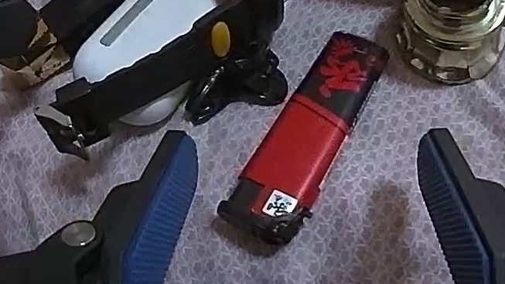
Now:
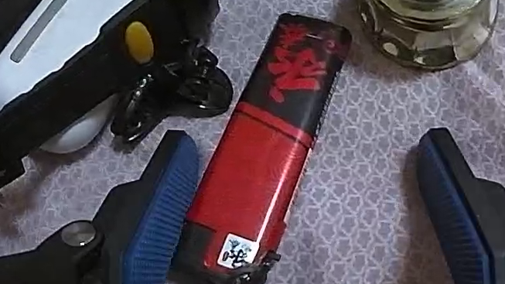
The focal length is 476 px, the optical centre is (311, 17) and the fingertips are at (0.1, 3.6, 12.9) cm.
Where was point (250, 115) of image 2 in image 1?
[302, 104]
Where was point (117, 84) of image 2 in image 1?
[195, 72]
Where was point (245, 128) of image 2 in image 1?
[297, 113]
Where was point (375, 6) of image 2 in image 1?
[409, 28]
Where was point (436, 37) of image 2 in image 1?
[455, 57]
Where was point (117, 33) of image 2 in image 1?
[205, 30]
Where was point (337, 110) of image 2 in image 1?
[371, 106]
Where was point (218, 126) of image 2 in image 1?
[273, 113]
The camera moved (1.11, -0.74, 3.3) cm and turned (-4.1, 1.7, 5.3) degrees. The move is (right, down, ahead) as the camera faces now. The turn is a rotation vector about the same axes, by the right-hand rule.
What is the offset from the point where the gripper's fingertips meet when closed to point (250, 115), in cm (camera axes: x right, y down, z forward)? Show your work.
In image 1: (302, 104)
Lens distortion: small
Without the rotation = (302, 104) rotated by (4.1, -1.7, -5.3) degrees = (294, 70)
Parallax in y = 70 - 115 = -45 px
Pixels from centre = 70 - 17 = 53 px
Depth = (focal length * move down - pixels from centre * move ahead) / parallax = (476 * (-0.74) - 53 * 3.3) / (-45) = (-352.24 - 174.9) / (-45) = -527.14 / (-45) = 11.7 cm
Right of the camera = (x - centre x) * depth / focal length = (250 - 311) * 11.7 / 476 = -1.5 cm
Down from the camera = (y - centre y) * depth / focal length = (115 - 17) * 11.7 / 476 = 2.4 cm
From the fingertips = (right, down, depth) - fingertips = (-1.5, 2.4, 11.7) - (0.1, 3.6, 12.9) = (-1.6, -1.2, -1.2) cm
Would closing now pinch that exact spot? maybe
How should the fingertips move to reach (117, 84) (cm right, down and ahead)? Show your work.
In image 1: (195, 72)
Lens distortion: too large to triangulate
Depth ~ 11.5 cm
Right of the camera ~ -5.0 cm
Down from the camera ~ 1.7 cm
From the fingertips = (right, down, depth) - fingertips = (-5.0, 1.7, 11.5) - (0.1, 3.6, 12.9) = (-5.1, -1.9, -1.4) cm
Would closing now pinch that exact spot? no
